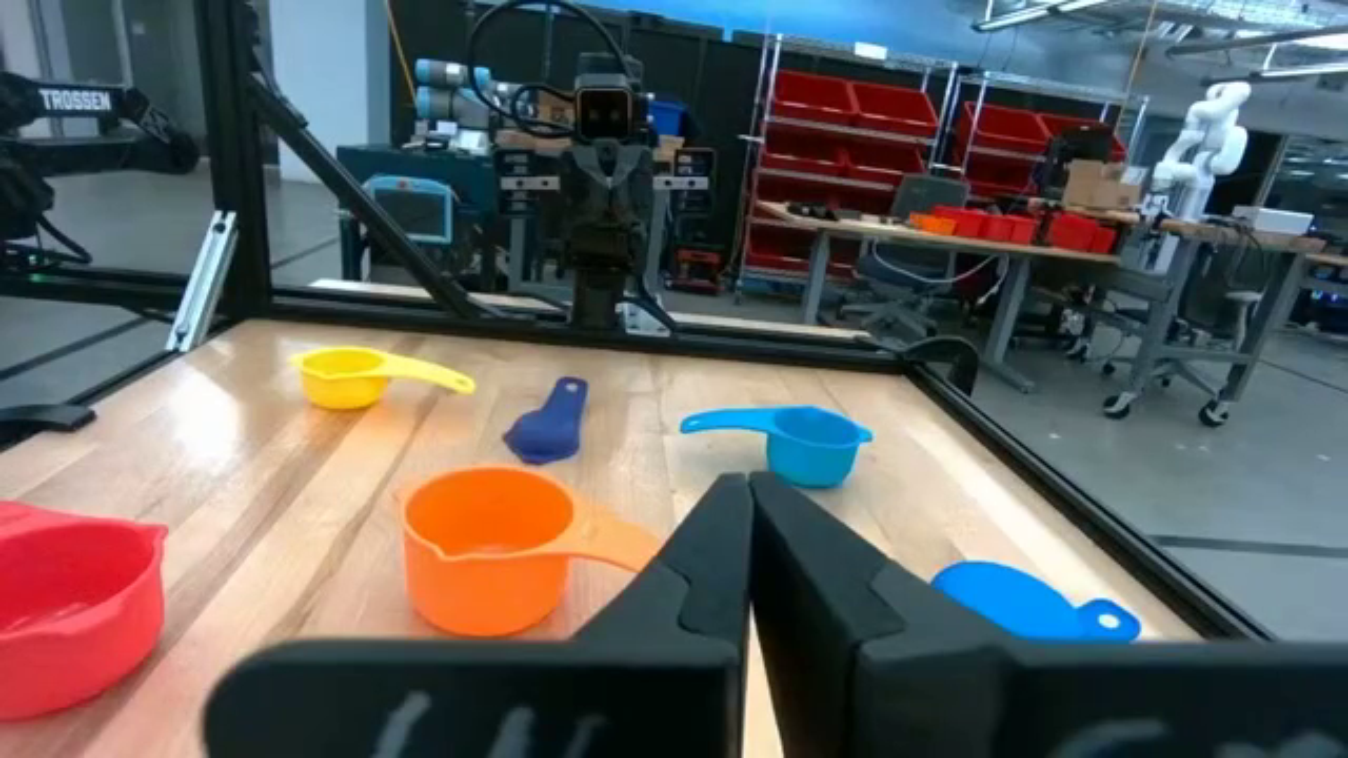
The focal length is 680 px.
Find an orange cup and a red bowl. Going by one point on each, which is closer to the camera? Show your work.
Orange cup: pixel (498, 525), depth: about 37.1 cm
Red bowl: pixel (81, 588), depth: about 29.7 cm
Compare the depths: 29.7 < 37.1
Answer: red bowl
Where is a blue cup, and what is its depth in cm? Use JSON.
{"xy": [816, 439], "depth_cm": 52.2}
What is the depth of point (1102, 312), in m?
3.540
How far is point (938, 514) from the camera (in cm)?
49.2
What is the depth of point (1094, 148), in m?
3.543
